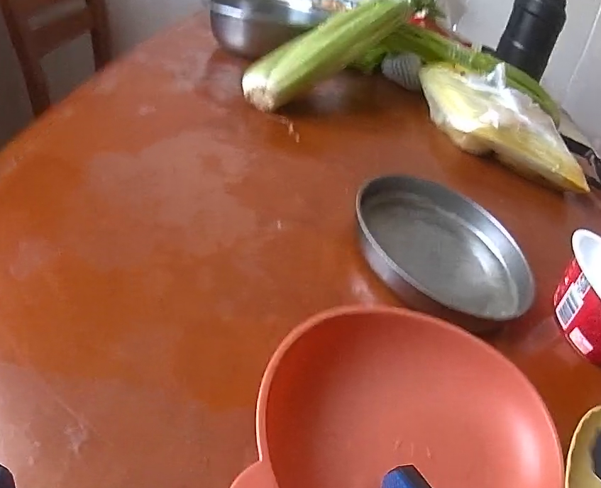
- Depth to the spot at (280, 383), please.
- I'd estimate 166 mm.
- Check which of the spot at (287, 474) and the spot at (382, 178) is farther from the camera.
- I think the spot at (382, 178).
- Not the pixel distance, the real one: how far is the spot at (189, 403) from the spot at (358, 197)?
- Best guess: 169 mm.
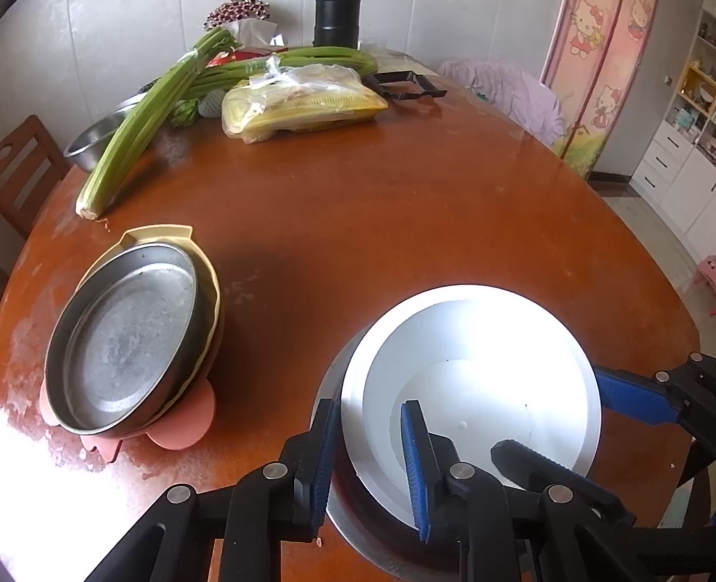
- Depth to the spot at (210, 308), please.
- I'd estimate 162 mm.
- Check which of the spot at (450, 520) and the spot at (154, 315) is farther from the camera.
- I think the spot at (154, 315).
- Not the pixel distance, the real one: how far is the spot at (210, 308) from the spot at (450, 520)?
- Best guess: 152 mm.
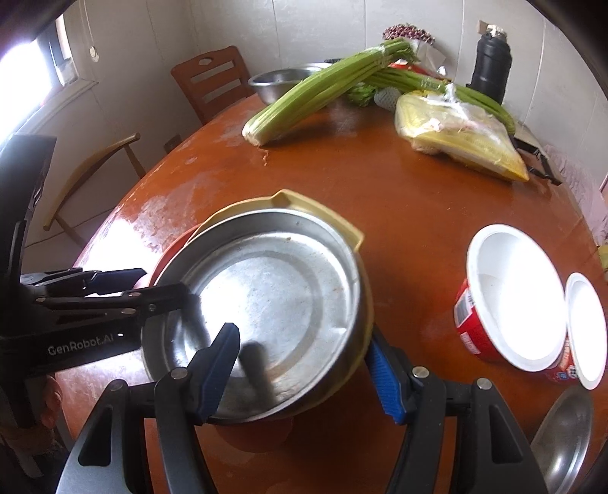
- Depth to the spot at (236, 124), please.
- I'd estimate 350 mm.
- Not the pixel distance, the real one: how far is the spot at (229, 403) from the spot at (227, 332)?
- Best guess: 39 mm.
